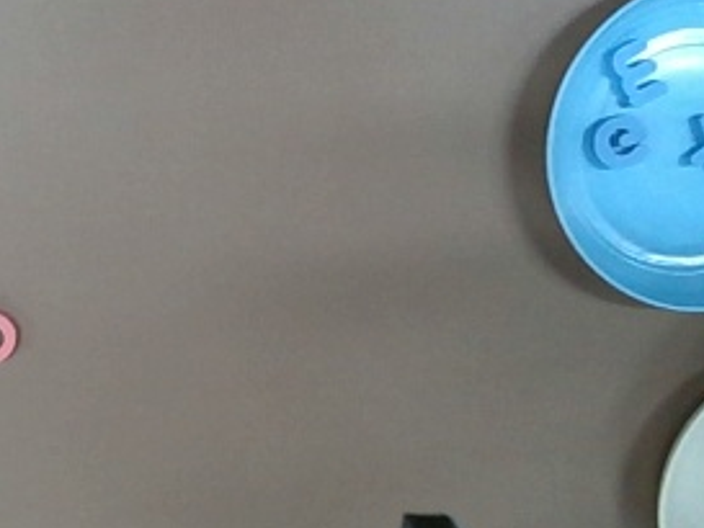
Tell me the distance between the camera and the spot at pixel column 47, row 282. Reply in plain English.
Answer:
The spot at pixel column 47, row 282 appears at a camera distance of 22.9 inches.
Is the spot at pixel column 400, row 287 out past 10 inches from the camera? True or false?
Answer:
True
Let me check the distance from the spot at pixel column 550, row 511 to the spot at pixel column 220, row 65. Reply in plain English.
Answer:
Straight-line distance, the spot at pixel column 550, row 511 to the spot at pixel column 220, row 65: 13.9 inches.
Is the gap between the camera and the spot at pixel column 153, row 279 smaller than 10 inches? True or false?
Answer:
False
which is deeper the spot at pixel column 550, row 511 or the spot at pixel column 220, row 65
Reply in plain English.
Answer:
Checking the spot at pixel column 550, row 511 against the spot at pixel column 220, row 65, the farther from the camera turns out to be the spot at pixel column 550, row 511.
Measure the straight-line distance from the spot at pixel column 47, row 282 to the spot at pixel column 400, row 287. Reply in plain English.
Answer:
From the spot at pixel column 47, row 282 to the spot at pixel column 400, row 287 it is 8.4 inches.
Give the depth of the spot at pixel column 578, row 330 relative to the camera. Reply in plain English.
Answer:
The estimated depth of the spot at pixel column 578, row 330 from the camera is 25.9 inches.
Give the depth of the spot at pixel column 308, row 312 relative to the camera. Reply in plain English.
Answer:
The estimated depth of the spot at pixel column 308, row 312 from the camera is 24.4 inches.
